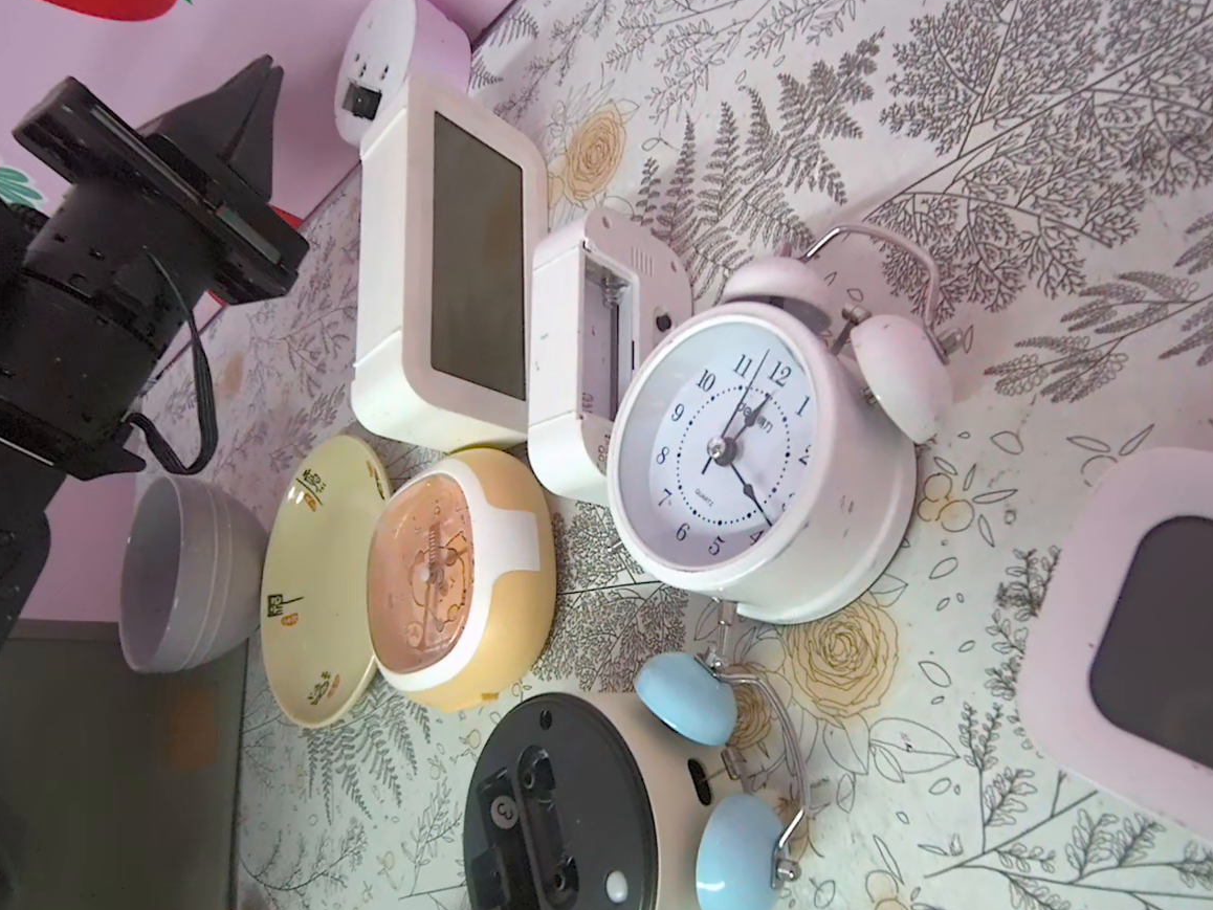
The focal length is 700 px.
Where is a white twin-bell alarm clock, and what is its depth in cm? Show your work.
Location: (762, 472)
Edges: (648, 362), (915, 459)
Span in the image = √((915 - 648)² + (459 - 362)²) = 284 px
Real span ≈ 8.1 cm
Depth = focal length · real span / span in the image = 700 · 8.1 / 284 = 20.0 cm
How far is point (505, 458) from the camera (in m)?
0.299
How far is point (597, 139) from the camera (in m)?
0.317
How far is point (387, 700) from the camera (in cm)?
37.1
